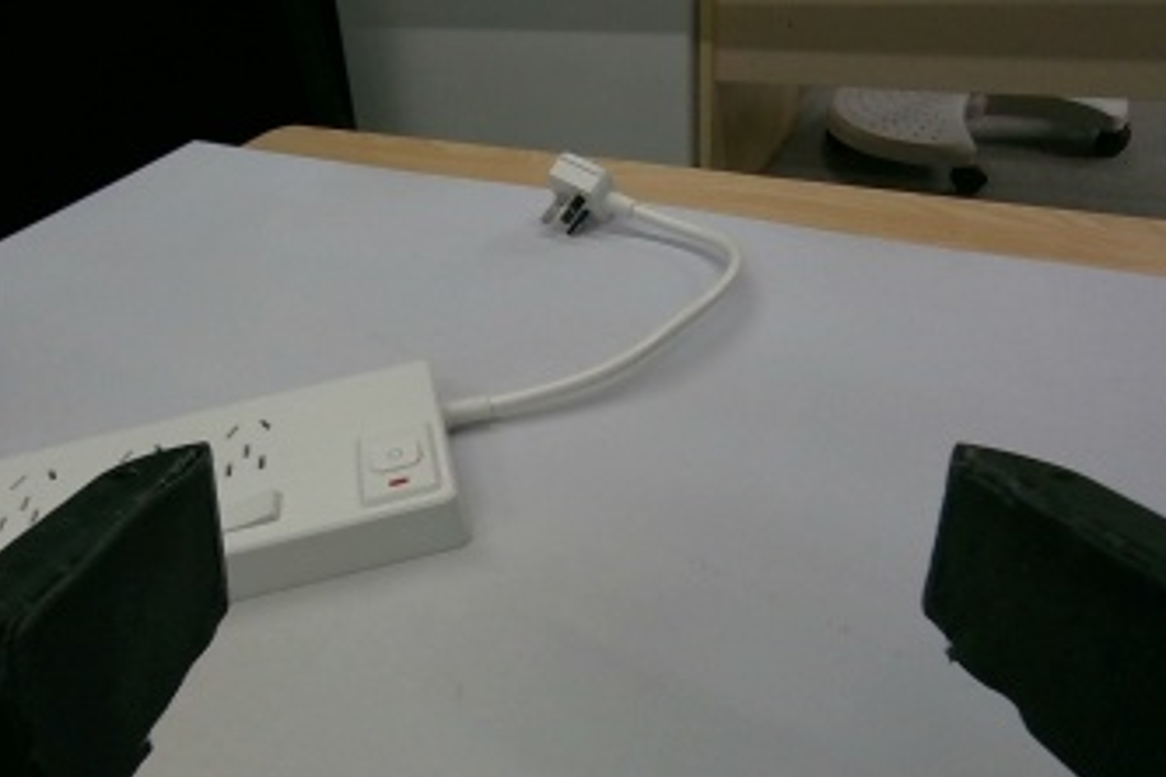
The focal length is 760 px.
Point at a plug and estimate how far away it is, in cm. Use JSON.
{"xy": [583, 201], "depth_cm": 42.4}
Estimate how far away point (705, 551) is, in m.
0.256
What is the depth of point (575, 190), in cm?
42.2
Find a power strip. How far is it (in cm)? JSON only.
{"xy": [337, 484], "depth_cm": 27.3}
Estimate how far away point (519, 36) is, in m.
1.528
